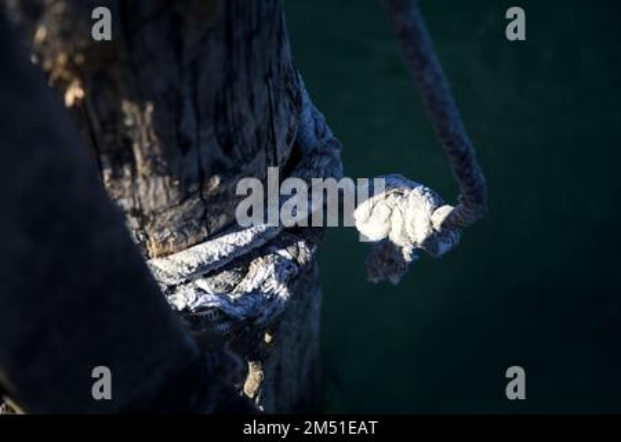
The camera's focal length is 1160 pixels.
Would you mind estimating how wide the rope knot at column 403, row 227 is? 87 millimeters wide.
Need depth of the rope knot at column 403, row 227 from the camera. 1106 millimeters.
